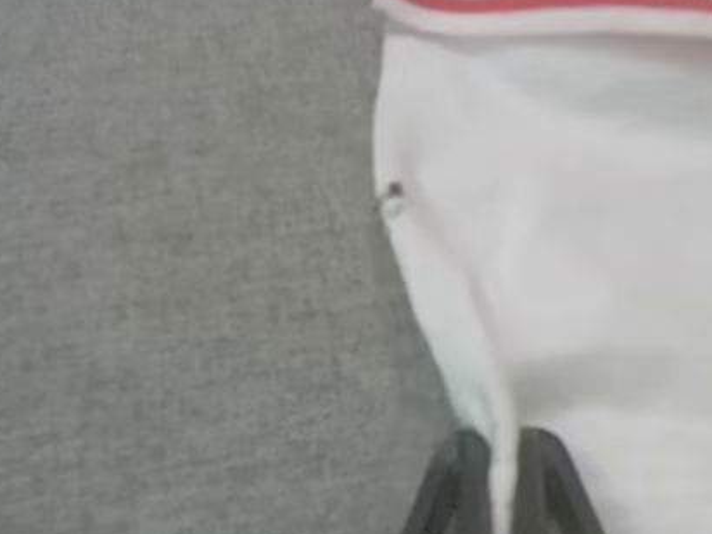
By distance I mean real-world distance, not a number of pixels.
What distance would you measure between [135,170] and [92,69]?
0.104ft

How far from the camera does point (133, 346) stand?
122 millimetres

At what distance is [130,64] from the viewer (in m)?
0.169

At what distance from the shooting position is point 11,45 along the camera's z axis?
17.7 cm

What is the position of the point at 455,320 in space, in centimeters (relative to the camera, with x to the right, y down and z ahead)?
(1.3, 0.7, 11.1)

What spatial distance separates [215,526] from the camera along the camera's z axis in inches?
4.05

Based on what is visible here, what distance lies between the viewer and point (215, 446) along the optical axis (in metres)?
0.110

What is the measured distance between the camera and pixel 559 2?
151 millimetres

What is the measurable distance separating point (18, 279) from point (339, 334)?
0.159ft

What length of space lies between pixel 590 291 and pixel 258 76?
0.078 meters

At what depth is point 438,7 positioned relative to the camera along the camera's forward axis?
0.521 feet

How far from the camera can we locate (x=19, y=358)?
0.402 feet

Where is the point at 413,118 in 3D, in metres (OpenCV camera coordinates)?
(0.010, -0.024, 0.145)

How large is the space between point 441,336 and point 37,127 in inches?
3.36

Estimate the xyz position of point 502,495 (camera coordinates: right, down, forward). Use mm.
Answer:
(16, 25, 88)

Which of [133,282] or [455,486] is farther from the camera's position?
[133,282]

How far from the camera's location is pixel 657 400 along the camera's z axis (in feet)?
0.345

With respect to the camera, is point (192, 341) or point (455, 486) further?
point (192, 341)

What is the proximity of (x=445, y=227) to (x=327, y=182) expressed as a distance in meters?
0.024

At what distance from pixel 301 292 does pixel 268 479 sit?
3.1cm
